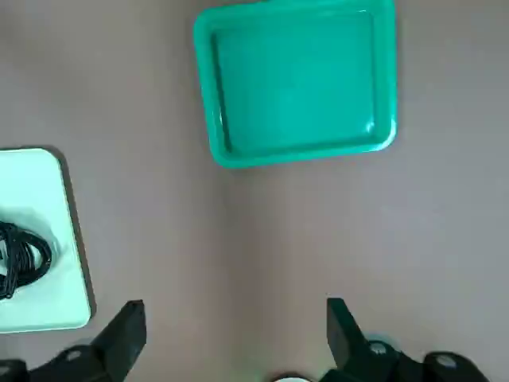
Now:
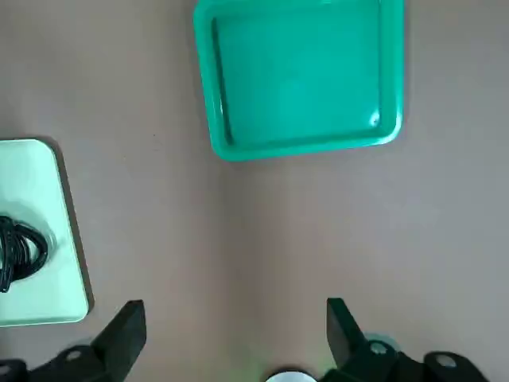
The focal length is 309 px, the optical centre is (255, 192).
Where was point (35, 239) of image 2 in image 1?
[39, 245]
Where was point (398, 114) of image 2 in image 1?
[393, 122]
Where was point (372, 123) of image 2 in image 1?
[368, 130]
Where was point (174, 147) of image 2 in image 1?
[175, 155]
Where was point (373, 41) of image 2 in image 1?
[367, 51]
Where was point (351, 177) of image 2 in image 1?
[348, 182]
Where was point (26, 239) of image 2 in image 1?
[31, 246]
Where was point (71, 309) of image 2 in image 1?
[73, 316]
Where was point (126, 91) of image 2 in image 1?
[128, 101]
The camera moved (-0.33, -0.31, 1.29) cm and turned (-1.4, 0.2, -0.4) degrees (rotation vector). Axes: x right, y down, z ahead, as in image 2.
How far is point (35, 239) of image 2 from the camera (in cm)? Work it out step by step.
Same point in image 1: (39, 245)
Lens distortion: small
Corrected for the turn = (39, 245) rotated by (1.4, -0.2, 0.4) degrees = (38, 236)
Shift in x = 38 − 35 = 3 px, too small to triangulate
Depth by eye ≈ 58.3 cm
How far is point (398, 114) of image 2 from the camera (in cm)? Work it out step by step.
Same point in image 1: (393, 122)
Lens distortion: small
Corrected for the turn = (393, 122) rotated by (1.4, -0.2, 0.4) degrees = (393, 115)
Shift in x = 393 − 398 = -5 px, too small to triangulate
Depth by eye ≈ 53.0 cm
